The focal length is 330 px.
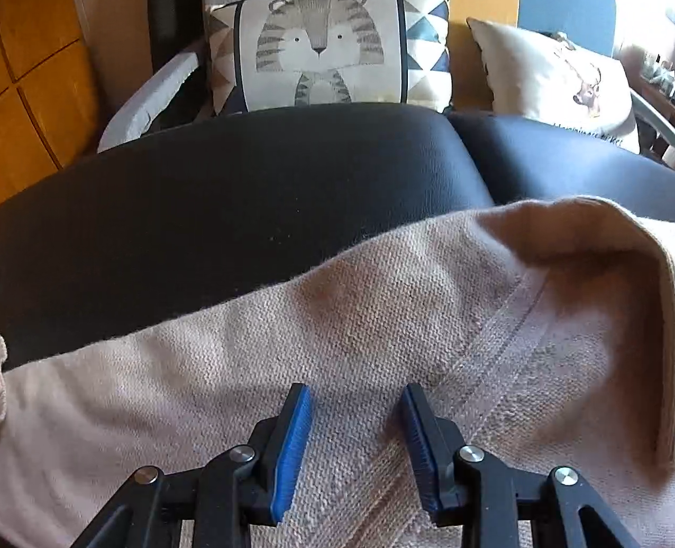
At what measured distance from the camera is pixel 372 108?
10.79 inches

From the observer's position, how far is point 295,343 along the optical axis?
0.131 metres

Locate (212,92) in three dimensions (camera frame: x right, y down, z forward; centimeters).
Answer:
(-29.9, -43.3, 63.9)

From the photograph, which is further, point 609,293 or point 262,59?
point 262,59

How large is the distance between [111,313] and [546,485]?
220 mm

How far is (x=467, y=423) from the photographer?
104mm

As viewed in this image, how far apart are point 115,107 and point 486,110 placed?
1.255 meters

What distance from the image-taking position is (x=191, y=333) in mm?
136

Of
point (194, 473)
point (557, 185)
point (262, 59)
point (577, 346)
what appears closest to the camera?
point (194, 473)

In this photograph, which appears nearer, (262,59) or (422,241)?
(422,241)

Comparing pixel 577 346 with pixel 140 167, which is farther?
pixel 140 167

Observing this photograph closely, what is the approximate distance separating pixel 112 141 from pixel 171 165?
0.238 meters

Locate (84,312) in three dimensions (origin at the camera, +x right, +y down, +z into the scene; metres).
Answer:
(-0.166, 0.021, 0.162)

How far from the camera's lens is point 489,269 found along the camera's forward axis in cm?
14.1

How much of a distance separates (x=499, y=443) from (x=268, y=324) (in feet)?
0.350

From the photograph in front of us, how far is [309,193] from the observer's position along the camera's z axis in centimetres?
20.5

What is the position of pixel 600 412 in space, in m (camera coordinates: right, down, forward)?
(0.114, 0.058, 0.096)

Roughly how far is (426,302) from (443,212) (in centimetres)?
8.4

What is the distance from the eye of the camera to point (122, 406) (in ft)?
0.387

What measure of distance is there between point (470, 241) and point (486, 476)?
4.41 inches

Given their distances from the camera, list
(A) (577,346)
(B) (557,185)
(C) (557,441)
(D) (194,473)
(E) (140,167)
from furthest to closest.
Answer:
(E) (140,167), (B) (557,185), (A) (577,346), (C) (557,441), (D) (194,473)

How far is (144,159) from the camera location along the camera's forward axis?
0.830ft

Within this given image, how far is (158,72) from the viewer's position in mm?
489
